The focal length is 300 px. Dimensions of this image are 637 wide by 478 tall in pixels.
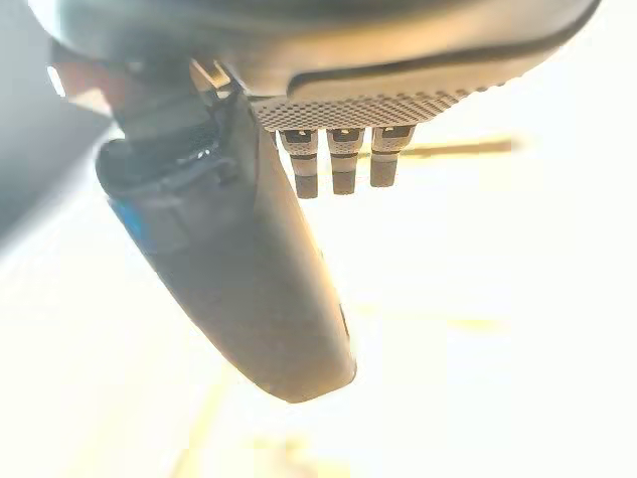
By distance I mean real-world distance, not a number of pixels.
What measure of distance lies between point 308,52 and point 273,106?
22 millimetres

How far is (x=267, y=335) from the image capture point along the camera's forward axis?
0.238 feet

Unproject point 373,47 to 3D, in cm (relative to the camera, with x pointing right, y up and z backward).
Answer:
(0.9, 3.0, -4.9)

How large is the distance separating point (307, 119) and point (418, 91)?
0.028 metres

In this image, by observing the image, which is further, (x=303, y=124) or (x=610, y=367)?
(x=610, y=367)

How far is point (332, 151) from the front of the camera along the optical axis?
16.9 centimetres

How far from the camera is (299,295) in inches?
2.80

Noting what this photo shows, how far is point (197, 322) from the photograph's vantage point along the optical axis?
0.222 feet

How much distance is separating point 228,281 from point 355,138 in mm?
111

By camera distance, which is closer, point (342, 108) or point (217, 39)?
point (217, 39)

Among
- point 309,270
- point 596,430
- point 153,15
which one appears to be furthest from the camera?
point 596,430

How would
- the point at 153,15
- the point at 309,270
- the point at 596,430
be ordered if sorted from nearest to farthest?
the point at 153,15, the point at 309,270, the point at 596,430

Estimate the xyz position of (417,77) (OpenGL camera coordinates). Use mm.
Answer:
(19, 31, -60)

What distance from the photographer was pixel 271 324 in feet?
0.233

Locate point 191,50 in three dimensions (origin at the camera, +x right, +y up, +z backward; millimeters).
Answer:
(-18, 27, -45)

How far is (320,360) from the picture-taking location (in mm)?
85

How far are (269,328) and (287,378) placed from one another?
0.071 ft

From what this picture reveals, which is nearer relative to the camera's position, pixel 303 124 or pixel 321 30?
pixel 321 30

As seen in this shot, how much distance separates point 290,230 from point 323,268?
0.018m

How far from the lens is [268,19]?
0.142ft

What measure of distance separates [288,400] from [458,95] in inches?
3.69

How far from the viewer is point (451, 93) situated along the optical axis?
2.71 inches

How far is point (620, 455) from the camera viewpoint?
172 mm
